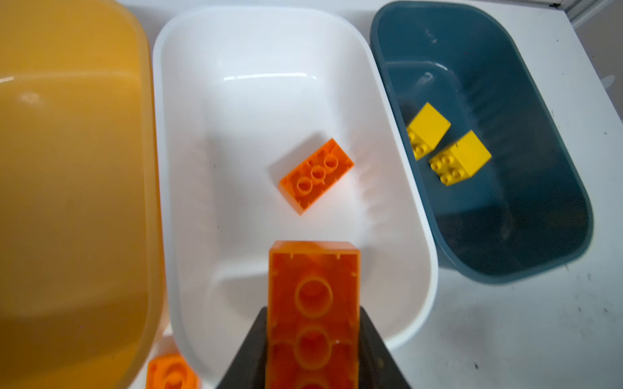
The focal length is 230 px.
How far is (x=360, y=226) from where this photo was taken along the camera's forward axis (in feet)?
0.703

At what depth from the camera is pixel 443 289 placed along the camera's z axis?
22.1cm

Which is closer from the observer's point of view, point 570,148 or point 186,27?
point 186,27

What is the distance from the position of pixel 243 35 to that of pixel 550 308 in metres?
0.395

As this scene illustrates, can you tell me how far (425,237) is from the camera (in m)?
0.156

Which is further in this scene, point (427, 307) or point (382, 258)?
point (382, 258)

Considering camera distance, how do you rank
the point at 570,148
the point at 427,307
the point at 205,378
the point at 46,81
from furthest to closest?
the point at 570,148 > the point at 46,81 > the point at 427,307 > the point at 205,378

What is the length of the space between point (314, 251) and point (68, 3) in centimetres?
23.0

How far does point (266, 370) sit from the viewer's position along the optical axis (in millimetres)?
76

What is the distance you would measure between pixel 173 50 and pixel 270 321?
18.3 cm

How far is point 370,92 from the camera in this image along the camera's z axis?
188 mm

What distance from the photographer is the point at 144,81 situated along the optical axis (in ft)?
0.462

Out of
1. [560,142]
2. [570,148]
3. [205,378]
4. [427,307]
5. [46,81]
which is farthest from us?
[570,148]

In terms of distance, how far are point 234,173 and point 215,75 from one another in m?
0.089

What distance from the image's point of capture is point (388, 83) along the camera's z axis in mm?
180

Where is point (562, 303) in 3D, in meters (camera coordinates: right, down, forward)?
(0.266, 0.108, 0.244)

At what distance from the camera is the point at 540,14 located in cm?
37.0

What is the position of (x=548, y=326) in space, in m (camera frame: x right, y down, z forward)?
(0.241, 0.125, 0.234)

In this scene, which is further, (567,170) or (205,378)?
(567,170)

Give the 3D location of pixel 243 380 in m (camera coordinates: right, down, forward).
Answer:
(-0.018, 0.046, 0.062)

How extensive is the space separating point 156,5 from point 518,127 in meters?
0.396

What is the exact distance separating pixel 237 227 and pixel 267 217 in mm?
26

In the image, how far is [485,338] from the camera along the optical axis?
0.218 m
